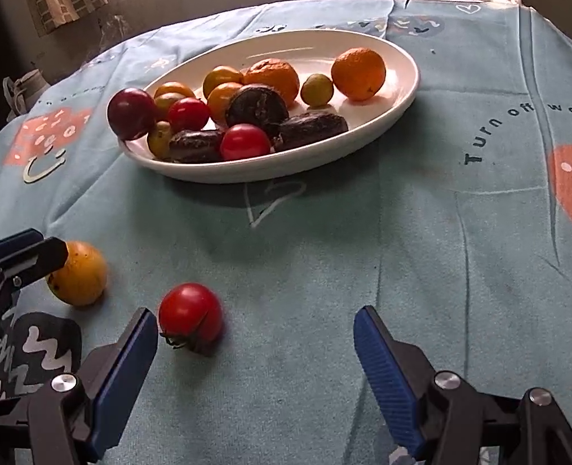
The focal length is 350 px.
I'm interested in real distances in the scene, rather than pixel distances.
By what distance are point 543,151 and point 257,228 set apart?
197mm

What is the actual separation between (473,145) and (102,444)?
0.798 feet

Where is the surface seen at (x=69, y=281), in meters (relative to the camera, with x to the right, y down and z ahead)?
(-0.120, 0.028, 0.165)

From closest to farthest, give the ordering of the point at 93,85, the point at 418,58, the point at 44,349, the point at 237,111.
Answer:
the point at 44,349 → the point at 237,111 → the point at 418,58 → the point at 93,85

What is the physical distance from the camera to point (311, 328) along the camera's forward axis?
0.151 metres

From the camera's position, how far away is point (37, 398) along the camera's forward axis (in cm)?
5.9

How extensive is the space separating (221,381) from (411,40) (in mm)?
356

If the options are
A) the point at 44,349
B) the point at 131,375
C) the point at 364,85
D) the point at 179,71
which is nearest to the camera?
the point at 131,375

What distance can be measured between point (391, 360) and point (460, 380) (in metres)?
0.021

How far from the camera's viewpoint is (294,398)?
0.130 meters

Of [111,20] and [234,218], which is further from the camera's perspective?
[111,20]

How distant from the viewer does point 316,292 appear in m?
0.163

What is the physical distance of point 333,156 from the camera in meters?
0.196

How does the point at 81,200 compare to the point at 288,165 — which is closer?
the point at 288,165

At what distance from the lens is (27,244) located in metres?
0.165

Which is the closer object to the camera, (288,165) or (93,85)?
(288,165)

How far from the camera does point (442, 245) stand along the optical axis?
0.163 metres

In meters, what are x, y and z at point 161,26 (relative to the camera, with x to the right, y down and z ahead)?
(-0.429, -0.733, 1.014)

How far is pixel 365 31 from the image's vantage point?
0.334m

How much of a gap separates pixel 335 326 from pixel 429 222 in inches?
2.97

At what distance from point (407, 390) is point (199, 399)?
0.314ft

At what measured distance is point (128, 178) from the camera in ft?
0.847

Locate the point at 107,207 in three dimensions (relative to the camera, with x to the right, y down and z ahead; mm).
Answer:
(-136, -19, 239)
